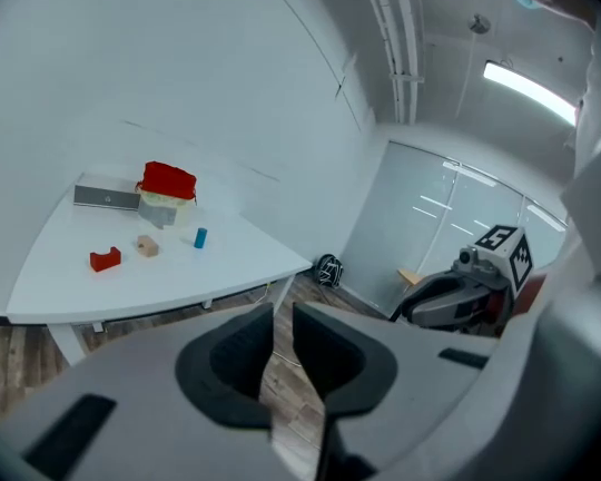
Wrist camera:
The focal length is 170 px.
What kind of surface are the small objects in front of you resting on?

A white tabletop

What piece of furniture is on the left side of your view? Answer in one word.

Table

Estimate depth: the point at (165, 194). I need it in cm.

Around 39.7 centimetres.

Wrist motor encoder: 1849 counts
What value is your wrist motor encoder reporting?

1849 counts

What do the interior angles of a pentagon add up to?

The interior angles of a pentagon add up to 540 degrees.

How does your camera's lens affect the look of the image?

Wide-angle, fisheye-like distortion

